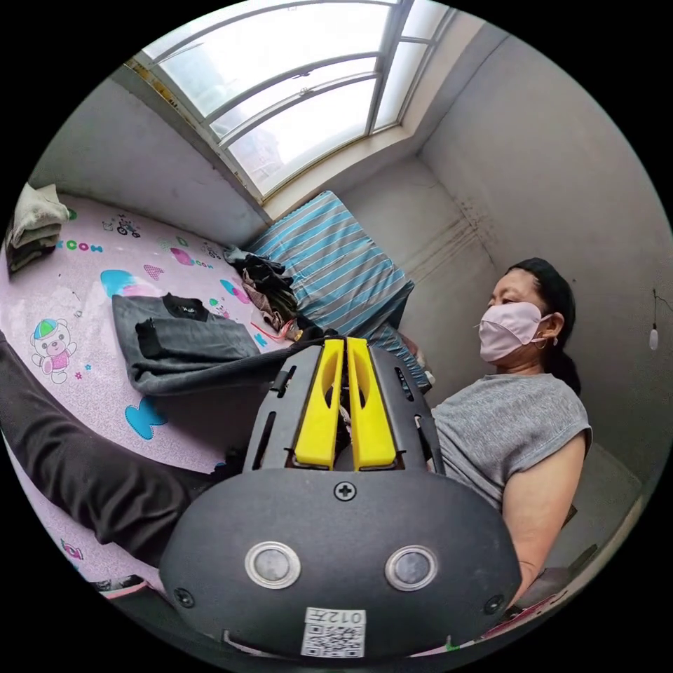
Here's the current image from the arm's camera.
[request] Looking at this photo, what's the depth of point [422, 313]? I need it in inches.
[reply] 86.6 in
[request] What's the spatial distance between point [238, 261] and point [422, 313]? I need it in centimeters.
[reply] 197.5 cm
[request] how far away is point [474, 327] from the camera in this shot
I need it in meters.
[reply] 2.277 m
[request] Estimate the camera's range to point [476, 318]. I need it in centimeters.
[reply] 226.6 cm
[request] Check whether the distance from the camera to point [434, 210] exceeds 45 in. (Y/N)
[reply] Y
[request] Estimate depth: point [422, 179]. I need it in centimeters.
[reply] 187.7 cm
